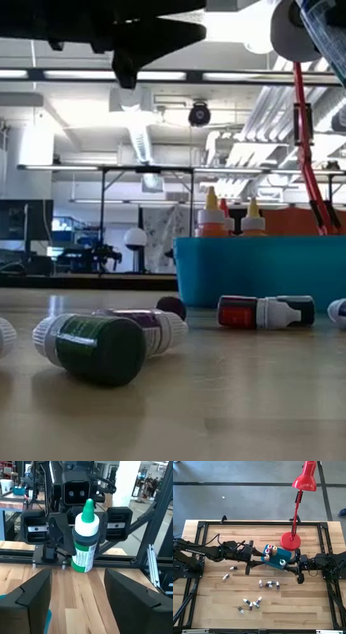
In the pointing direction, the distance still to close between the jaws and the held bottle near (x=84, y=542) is 75 mm.
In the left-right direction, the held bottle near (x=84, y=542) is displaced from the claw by 9 mm right.
